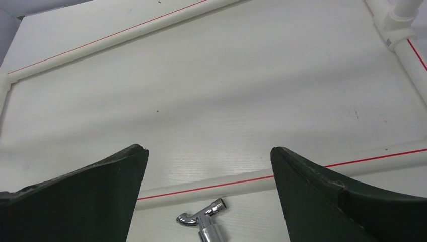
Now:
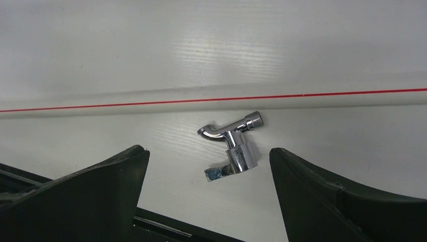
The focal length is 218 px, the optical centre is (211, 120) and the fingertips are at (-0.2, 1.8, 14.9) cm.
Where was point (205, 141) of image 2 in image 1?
[182, 228]
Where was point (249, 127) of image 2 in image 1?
[215, 211]
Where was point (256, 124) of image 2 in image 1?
[219, 208]
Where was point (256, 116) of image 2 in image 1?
[218, 201]
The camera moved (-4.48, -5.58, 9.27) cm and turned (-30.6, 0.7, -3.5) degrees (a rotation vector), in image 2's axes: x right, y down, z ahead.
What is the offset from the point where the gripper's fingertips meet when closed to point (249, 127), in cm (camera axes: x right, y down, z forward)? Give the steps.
In image 1: (215, 211)
Lens distortion: small
Without the rotation = (215, 211) rotated by (30.6, -0.7, 3.5) degrees = (210, 90)
Disparity in x = 210 − 249 = -39 px
Pixels from centre = 210 − 211 = -1 px
Depth = (focal length × move right − pixels from centre × move ahead) / disparity = (218 × (-4.48) − (-1) × 9.27) / (-39) = (-976.64 − (-9.27)) / (-39) = -967.37 / (-39) = 24.8 cm
Right of the camera = (x − centre x) × depth / focal length = (249 − 211) × 24.8 / 218 = 4.3 cm
Down from the camera = (y − centre y) × depth / focal length = (127 − 120) × 24.8 / 218 = 0.8 cm
From the fingertips = (right, down, depth) − fingertips = (4.3, 0.8, 24.8) − (-0.2, 1.8, 14.9) = (4.5, -1.0, 9.9) cm
Is that point where the fingertips would close? no
